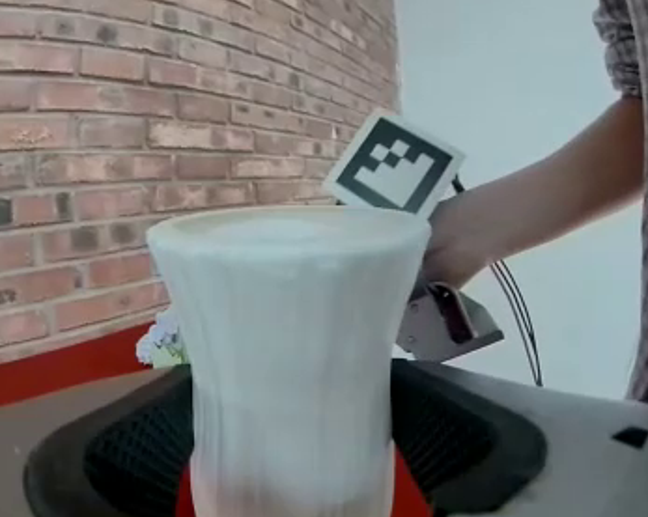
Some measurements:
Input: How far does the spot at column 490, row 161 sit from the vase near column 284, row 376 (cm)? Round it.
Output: 124 centimetres
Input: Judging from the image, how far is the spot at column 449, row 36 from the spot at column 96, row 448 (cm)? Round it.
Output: 144 centimetres
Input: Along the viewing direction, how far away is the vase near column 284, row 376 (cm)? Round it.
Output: 7 centimetres
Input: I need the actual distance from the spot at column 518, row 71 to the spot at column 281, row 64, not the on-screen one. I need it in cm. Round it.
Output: 93 centimetres
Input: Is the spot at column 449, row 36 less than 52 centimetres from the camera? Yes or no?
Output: no
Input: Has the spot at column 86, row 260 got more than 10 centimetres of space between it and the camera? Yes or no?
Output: yes
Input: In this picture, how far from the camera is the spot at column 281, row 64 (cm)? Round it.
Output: 59 centimetres
